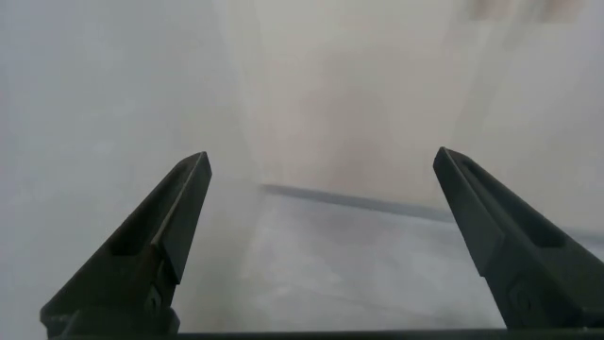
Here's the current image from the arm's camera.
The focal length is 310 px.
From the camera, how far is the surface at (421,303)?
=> 69.7 centimetres from the camera.
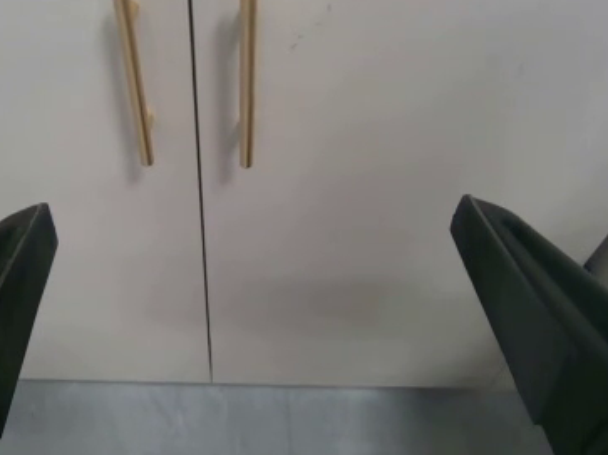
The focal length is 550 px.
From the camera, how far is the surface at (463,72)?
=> 40.5 centimetres from the camera.
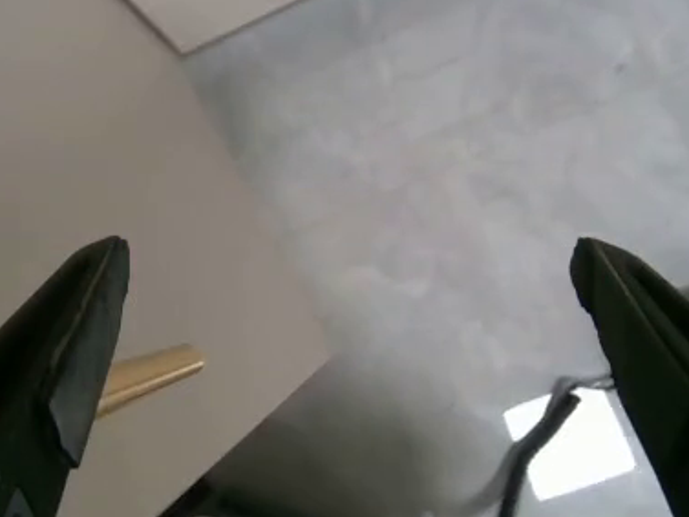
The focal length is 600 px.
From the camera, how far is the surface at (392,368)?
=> 75.0 centimetres from the camera.
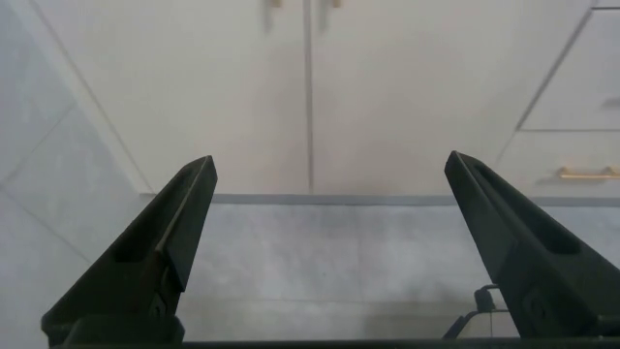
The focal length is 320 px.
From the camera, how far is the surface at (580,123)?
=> 59.2 centimetres from the camera.
